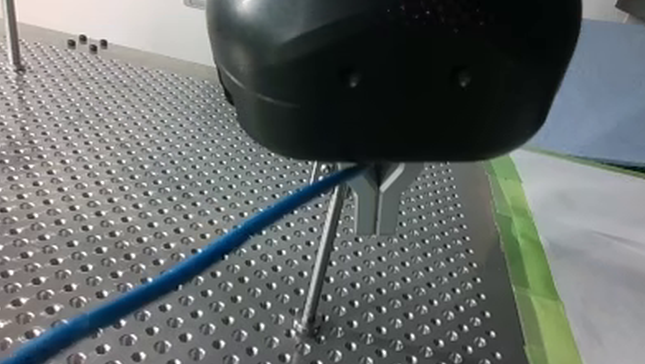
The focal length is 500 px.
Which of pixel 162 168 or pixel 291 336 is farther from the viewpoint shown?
pixel 162 168

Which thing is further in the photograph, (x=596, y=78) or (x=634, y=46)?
(x=634, y=46)

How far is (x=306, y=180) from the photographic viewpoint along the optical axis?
0.496 metres

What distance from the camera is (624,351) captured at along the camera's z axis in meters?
0.369

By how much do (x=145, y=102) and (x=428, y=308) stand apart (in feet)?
1.300

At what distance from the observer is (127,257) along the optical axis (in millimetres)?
356

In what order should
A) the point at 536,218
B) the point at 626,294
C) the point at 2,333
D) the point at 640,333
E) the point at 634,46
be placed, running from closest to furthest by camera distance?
the point at 2,333, the point at 640,333, the point at 626,294, the point at 536,218, the point at 634,46

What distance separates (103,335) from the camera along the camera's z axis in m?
0.292

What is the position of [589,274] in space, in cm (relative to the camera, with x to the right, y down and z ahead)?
(24.8, 8.6, 45.6)

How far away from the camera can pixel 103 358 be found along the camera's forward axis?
27.9 cm

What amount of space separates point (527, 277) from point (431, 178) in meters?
0.166

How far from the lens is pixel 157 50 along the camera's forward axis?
3.920 feet

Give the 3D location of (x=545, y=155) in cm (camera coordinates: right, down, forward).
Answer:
(31.5, -3.7, 70.2)

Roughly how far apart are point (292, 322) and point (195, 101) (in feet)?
1.198

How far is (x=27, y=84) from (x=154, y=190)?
24.5 centimetres

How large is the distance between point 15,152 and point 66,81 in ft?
0.563

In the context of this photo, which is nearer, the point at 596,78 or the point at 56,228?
the point at 56,228

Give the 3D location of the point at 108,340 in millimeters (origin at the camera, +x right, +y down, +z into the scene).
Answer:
(-123, 91, 290)

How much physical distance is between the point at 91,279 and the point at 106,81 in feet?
1.150

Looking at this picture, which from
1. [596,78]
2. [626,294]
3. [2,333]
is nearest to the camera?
[2,333]

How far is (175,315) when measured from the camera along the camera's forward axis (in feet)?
1.031

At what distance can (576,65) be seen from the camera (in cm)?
91.6

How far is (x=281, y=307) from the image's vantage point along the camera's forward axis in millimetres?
336
